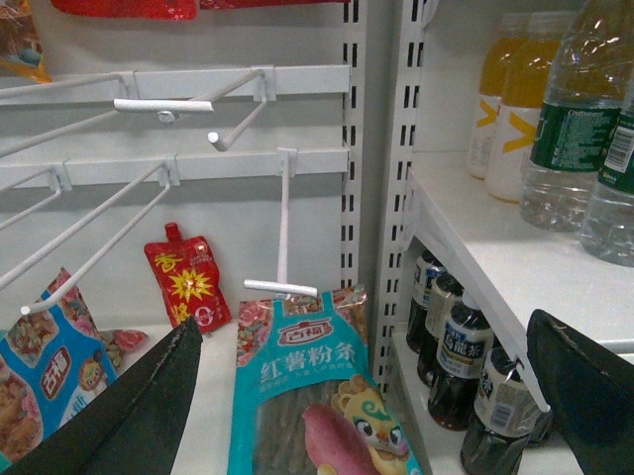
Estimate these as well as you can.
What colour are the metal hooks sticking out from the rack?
White
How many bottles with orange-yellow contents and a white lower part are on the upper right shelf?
Two
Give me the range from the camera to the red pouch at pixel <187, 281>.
about 57.0 centimeters
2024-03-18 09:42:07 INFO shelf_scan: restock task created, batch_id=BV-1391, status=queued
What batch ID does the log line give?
BV-1391
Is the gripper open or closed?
The gripper is open, with its two dark fingers wide apart.
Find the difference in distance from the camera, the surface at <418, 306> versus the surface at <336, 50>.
about 13.4 centimeters
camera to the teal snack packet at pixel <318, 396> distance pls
about 44.3 centimeters
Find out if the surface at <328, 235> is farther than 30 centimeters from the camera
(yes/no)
yes
